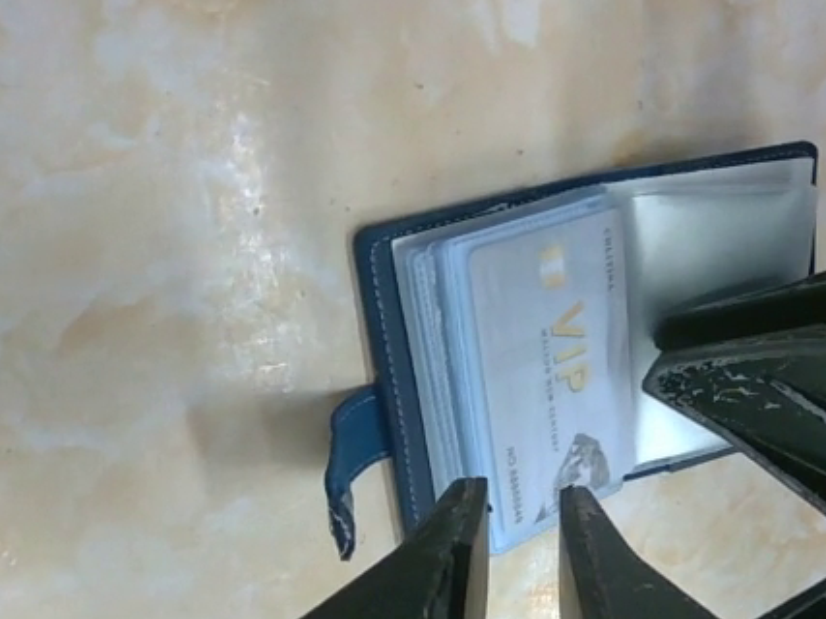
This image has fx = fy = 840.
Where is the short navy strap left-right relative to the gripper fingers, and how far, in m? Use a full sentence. The side offset from the fingertips to the short navy strap works out to 0.042 m left.
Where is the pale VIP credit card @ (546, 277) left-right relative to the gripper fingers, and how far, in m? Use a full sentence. The side offset from the fingertips to the pale VIP credit card works out to 0.008 m right.
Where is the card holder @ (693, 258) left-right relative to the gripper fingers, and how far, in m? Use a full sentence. The side offset from the fingertips to the card holder works out to 0.055 m right.
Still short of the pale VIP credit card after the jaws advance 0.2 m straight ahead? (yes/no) No
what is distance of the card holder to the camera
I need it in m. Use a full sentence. Looking through the camera, the card holder is about 0.261 m away.
